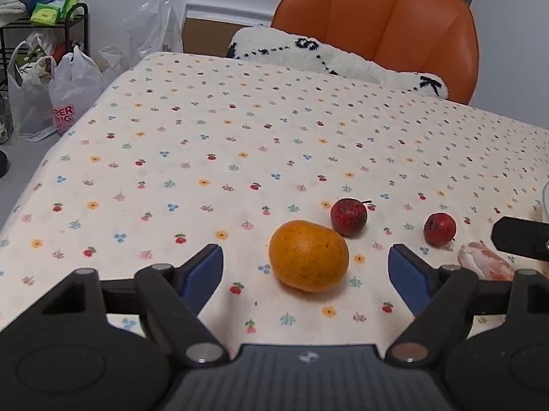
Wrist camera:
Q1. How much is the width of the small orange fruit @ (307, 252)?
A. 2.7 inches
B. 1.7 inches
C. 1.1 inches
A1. B.

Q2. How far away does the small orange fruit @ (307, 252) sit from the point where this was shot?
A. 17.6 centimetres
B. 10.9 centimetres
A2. A.

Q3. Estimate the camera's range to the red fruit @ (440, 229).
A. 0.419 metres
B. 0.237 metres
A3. B.

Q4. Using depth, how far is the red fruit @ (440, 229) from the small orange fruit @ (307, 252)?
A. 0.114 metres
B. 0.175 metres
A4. A.

